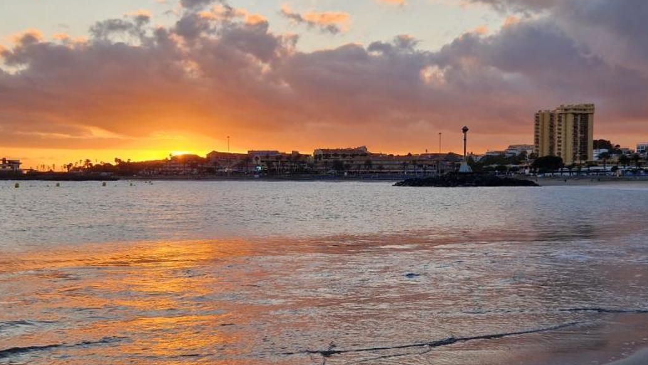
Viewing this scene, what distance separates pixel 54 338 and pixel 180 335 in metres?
1.34

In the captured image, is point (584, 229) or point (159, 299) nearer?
point (159, 299)

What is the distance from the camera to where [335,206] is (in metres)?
49.7

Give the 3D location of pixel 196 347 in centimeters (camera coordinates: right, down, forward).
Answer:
(-131, 171, 696)

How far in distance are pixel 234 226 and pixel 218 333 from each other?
20878 millimetres

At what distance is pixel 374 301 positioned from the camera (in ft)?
31.1

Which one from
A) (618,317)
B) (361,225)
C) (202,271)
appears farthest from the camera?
(361,225)

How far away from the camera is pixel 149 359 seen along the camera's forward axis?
21.2 feet

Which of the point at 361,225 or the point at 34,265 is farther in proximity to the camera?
the point at 361,225

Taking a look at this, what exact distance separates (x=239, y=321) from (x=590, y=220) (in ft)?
79.6

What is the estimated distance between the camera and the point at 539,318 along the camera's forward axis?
801cm

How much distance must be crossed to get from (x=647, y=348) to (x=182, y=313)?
5.64 m

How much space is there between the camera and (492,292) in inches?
395

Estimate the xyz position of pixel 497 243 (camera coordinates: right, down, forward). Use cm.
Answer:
(498, 175, 1888)

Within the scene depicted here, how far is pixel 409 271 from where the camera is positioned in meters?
12.7

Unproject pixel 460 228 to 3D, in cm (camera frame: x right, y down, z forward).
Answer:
(535, 181, 2576)

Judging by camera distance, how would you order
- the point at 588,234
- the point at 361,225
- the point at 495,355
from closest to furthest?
the point at 495,355, the point at 588,234, the point at 361,225

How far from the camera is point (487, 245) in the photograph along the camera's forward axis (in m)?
18.1

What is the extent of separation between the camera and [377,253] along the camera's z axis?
652 inches

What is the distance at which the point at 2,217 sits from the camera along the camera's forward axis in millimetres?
35888

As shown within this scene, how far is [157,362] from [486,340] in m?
3.30

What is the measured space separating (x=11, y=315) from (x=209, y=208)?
37456 millimetres
